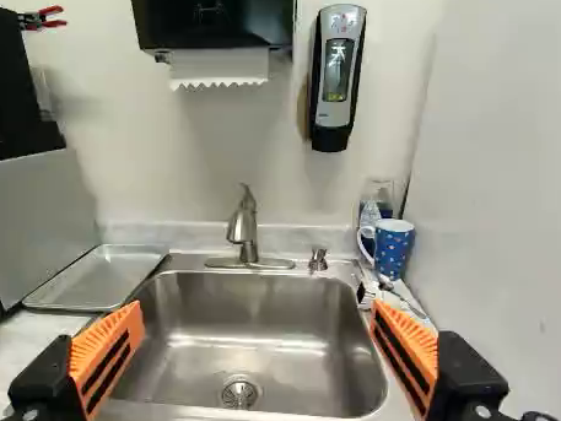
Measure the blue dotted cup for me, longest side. 0.153 m
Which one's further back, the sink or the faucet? The sink
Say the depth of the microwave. 0.656 m
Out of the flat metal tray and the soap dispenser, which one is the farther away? The flat metal tray
